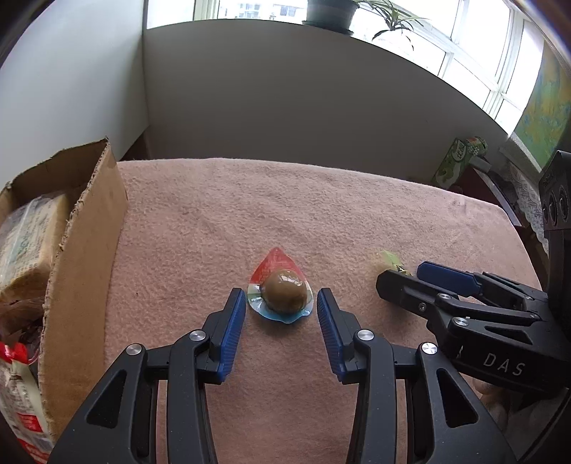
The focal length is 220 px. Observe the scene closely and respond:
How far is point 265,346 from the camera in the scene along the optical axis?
114 mm

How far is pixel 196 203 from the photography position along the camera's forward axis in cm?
17.1

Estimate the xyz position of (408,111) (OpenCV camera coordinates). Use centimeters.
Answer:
(41.9, -41.7, 55.2)

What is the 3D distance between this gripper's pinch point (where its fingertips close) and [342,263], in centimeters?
5.4

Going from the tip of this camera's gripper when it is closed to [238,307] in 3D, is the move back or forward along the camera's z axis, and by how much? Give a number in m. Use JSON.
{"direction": "back", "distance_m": 0.028}

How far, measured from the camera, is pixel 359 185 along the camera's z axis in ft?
0.727

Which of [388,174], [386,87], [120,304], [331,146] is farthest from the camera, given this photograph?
[388,174]

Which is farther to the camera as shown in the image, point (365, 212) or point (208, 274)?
point (365, 212)

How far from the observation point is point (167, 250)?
0.463 feet

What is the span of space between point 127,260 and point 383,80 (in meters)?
0.722

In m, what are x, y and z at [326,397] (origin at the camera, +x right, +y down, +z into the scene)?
(0.025, 0.090, 0.098)

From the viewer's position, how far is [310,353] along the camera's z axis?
11.5cm

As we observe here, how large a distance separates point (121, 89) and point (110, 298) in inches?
20.24

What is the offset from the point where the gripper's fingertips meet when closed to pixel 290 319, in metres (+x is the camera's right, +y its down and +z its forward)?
(0.005, 0.013, -0.009)

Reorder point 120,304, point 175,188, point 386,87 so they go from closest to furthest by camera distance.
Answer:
point 120,304, point 175,188, point 386,87

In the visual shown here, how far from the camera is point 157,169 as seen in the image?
0.191 meters

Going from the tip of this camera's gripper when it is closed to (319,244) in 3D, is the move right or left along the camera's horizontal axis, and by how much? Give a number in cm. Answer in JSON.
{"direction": "right", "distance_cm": 2.9}

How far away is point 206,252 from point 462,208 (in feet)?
1.118

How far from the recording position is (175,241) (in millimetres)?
146

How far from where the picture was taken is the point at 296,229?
17.0 centimetres

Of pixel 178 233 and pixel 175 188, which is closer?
pixel 178 233

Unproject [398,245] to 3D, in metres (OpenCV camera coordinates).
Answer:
(0.105, 0.007, 0.177)

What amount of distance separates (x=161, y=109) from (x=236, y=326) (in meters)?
0.663

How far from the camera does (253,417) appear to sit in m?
0.087

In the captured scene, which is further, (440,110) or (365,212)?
(440,110)

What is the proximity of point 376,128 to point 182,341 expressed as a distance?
2.468 ft

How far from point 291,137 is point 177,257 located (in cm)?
59.3
